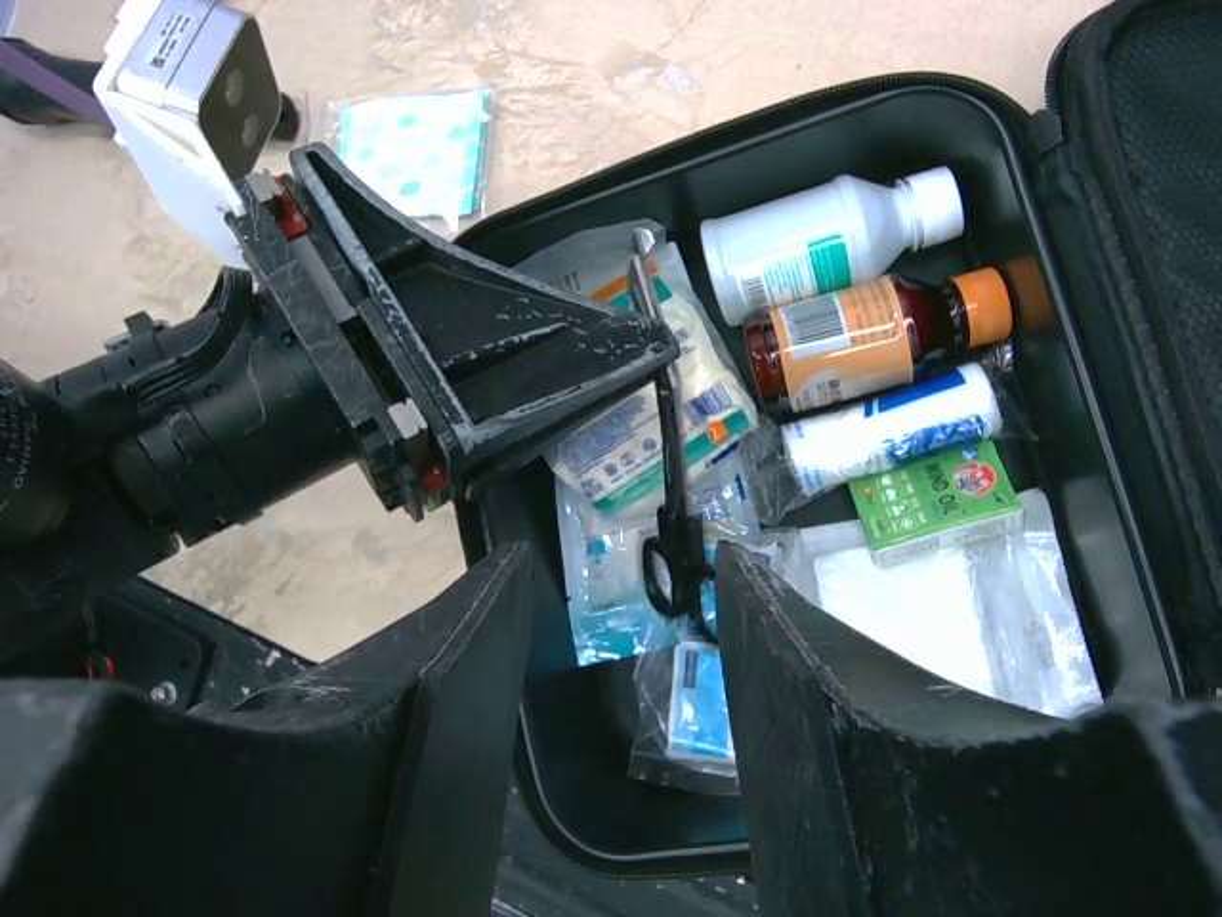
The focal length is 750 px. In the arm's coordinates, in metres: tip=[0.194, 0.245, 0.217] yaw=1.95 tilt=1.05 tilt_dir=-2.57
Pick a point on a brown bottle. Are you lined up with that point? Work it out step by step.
Brown bottle: at (854, 342)
Spot straight below the gripper: (757, 568)
Offset right in the picture ≈ 0.044 m
Offset up in the picture ≈ 0.085 m
Picture right, in the arm's axes = (cos(yaw), sin(yaw)) = (cos(1.95), sin(1.95)) = (-0.370, 0.929)
Picture up, in the arm's axes = (-sin(yaw), cos(yaw)) = (-0.929, -0.370)
Move = offset right · picture right + offset up · picture up = 0.044 · (-0.370, 0.929) + 0.085 · (-0.929, -0.370) = (-0.095, 0.009) m
New position = tip + move = (0.194, 0.245) + (-0.095, 0.009) = (0.099, 0.254) m
Distance to move = √((-0.095)² + 0.009²) = 0.095 m
Lined up (within 0.02 m)? 0.095 ≥ 0.02, so no
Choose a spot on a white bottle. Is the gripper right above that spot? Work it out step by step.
White bottle: at (829, 237)
Spot straight below the gripper: (757, 568)
Offset right in the picture ≈ 0.036 m
Offset up in the picture ≈ 0.127 m
Picture right, in the arm's axes = (cos(yaw), sin(yaw)) = (cos(1.95), sin(1.95)) = (-0.370, 0.929)
Picture up, in the arm's axes = (-sin(yaw), cos(yaw)) = (-0.929, -0.370)
Move = offset right · picture right + offset up · picture up = 0.036 · (-0.370, 0.929) + 0.127 · (-0.929, -0.370) = (-0.131, -0.014) m
New position = tip + move = (0.194, 0.245) + (-0.131, -0.014) = (0.063, 0.231) m
Distance to move = √((-0.131)² + (-0.014)²) = 0.132 m
Lined up (within 0.02 m)? 0.132 ≥ 0.02, so no
